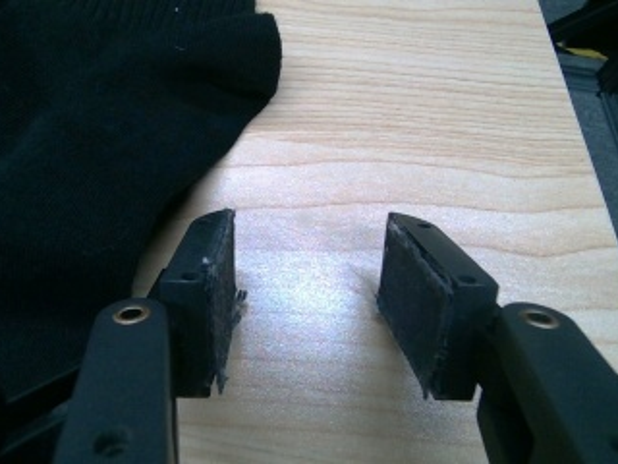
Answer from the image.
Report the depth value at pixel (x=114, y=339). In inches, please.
2.3 inches.
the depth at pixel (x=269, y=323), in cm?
10.4 centimeters.
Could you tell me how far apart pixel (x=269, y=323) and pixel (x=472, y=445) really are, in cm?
5.2 centimeters.
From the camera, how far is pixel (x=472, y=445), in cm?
9.4 centimeters.
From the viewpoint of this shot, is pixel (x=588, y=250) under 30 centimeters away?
Yes.
